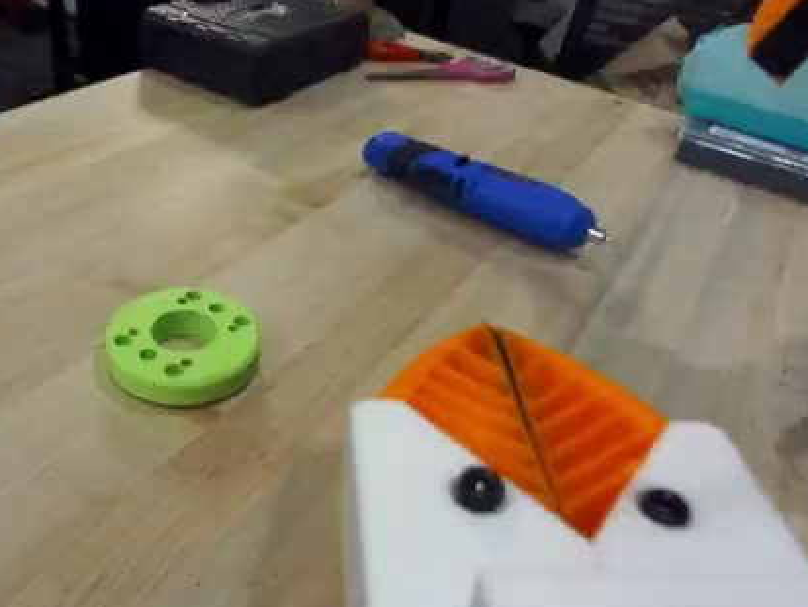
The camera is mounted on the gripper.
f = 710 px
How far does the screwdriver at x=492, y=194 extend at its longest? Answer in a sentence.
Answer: The physical length of the screwdriver at x=492, y=194 comes to roughly 221mm.
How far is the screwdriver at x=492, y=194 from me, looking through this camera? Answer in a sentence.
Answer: The distance between the lens and the screwdriver at x=492, y=194 is 568mm.
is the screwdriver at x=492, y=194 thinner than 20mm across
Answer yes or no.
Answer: No
